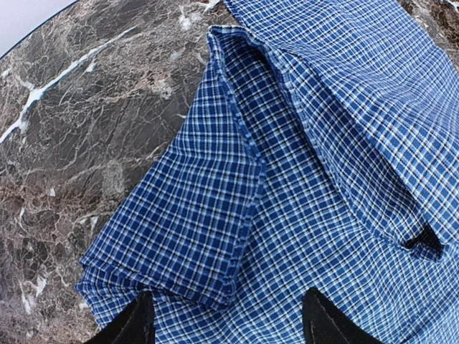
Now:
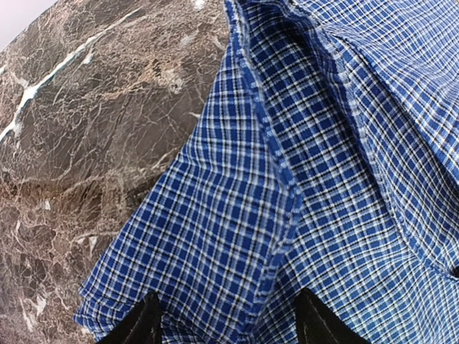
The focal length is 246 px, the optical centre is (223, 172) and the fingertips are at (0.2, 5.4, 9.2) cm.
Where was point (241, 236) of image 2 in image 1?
[221, 200]
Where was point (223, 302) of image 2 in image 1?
[207, 257]
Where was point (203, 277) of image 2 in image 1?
[187, 240]
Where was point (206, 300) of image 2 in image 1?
[189, 259]
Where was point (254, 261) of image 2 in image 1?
[232, 219]
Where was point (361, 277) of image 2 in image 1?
[319, 246]
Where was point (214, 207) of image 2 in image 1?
[198, 182]
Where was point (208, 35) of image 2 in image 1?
[193, 52]
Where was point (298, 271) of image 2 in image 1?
[265, 238]
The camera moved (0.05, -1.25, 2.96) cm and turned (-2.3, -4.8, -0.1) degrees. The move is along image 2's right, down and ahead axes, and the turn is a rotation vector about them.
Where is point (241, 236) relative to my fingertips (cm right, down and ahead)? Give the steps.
Match in image 1: (221, 200)
Lens distortion: small
With the camera's turn undone = (221, 200) rotated by (2.3, 4.8, 0.1) degrees = (242, 190)
Disparity in y = 190 − 236 = -46 px
Pixels from centre = 190 − 172 = 18 px
Depth = (focal length × move down − pixels from centre × move ahead) / disparity = (246 × (-1.25) − 18 × 2.96) / (-46) = (-307.5 − 53.28) / (-46) = -360.78 / (-46) = 7.8 cm
Right of the camera = (x − centre x) × depth / focal length = (241 − 223) × 7.8 / 246 = 0.6 cm
Down from the camera = (y − centre y) × depth / focal length = (236 − 172) × 7.8 / 246 = 2.0 cm
Offset = (right, down, depth) − fingertips = (0.6, 2.0, 7.8) − (0.2, 5.4, 9.2) = (0.4, -3.4, -1.4) cm
Between the fingers? no
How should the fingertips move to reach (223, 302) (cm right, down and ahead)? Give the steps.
Match in image 1: (207, 257)
Lens distortion: too large to triangulate
Depth by eye ≈ 7.8 cm
Right of the camera ≈ 0.0 cm
Down from the camera ≈ 4.5 cm
Offset = (right, down, depth) − fingertips = (0.0, 4.5, 7.8) − (0.2, 5.4, 9.2) = (-0.2, -0.9, -1.4) cm
Between the fingers? maybe
